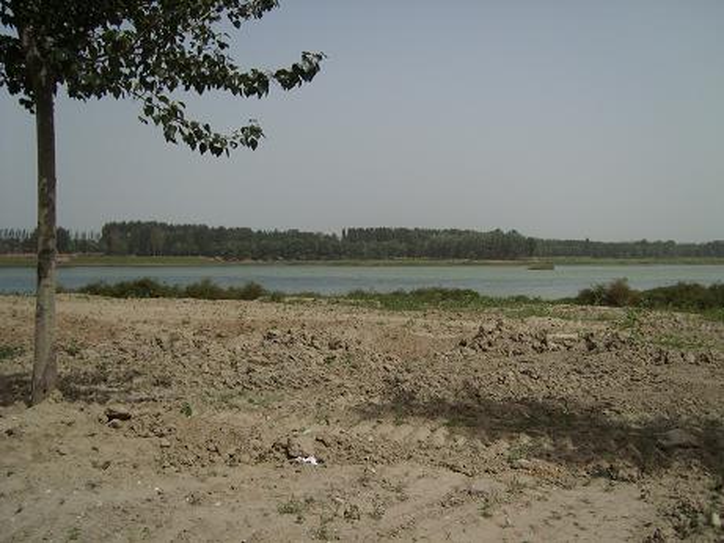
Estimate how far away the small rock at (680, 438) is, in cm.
623.7
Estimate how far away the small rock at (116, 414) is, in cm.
726.9
